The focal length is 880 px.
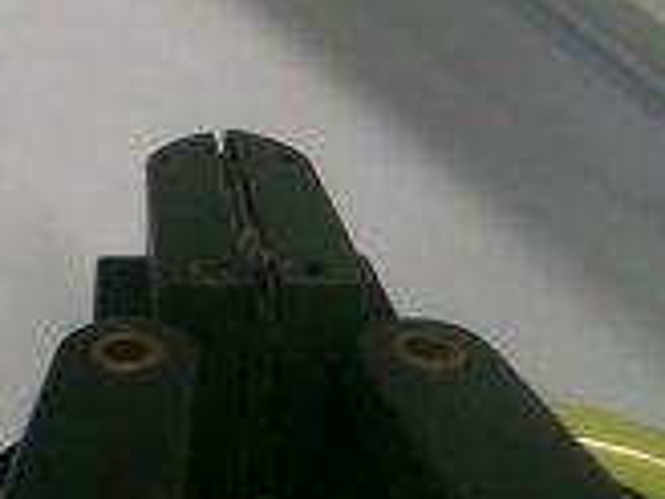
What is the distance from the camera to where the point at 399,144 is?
168 millimetres

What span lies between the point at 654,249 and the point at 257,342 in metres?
0.11

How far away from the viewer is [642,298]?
6.50 inches

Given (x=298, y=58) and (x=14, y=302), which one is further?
(x=298, y=58)

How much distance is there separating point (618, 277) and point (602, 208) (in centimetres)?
1.3

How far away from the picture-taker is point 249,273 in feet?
0.27

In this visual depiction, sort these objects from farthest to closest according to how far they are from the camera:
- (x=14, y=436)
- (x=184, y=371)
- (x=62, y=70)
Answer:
(x=62, y=70) > (x=14, y=436) > (x=184, y=371)

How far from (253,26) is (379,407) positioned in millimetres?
117

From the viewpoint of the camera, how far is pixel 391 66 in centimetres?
17.2

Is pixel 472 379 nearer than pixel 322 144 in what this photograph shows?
Yes

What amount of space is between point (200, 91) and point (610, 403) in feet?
0.29

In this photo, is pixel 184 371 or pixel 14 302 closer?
pixel 184 371

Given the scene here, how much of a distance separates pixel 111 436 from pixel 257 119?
11.1cm

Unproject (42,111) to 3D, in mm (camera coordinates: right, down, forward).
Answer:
(-55, -26, 160)

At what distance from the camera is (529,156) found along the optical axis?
6.70 inches

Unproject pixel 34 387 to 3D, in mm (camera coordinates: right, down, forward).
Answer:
(-50, 24, 145)

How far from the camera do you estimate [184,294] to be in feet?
0.26

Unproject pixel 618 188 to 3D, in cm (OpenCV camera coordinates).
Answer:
(4.9, -1.1, 17.1)

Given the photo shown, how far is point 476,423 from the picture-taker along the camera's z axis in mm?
68

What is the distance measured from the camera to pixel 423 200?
165 mm

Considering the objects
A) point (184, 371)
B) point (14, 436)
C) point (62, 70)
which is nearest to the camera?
point (184, 371)

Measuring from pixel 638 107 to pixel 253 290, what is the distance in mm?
117

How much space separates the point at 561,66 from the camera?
0.18 m
